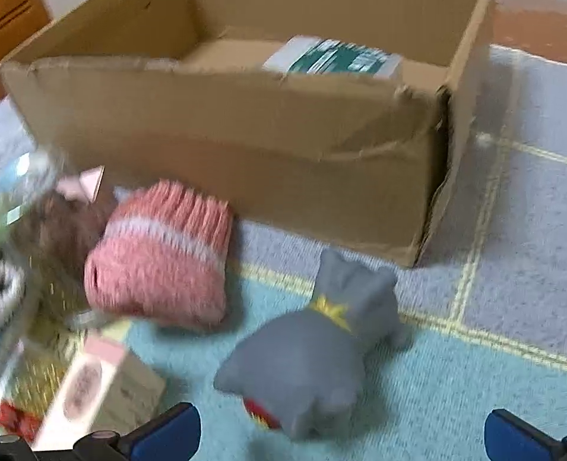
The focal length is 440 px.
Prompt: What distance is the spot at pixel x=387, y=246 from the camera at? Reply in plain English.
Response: Around 0.210 m.

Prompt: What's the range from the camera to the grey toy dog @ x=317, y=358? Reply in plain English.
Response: Its depth is about 0.150 m.

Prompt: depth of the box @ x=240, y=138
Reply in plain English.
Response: 0.192 m from the camera.

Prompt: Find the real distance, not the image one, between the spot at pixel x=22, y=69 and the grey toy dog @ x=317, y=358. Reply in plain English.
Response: About 0.242 m, straight-line.

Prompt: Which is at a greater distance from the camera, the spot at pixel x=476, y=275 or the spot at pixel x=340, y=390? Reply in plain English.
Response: That's the spot at pixel x=476, y=275.

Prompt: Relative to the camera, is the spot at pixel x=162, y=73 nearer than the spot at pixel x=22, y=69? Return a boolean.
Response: true

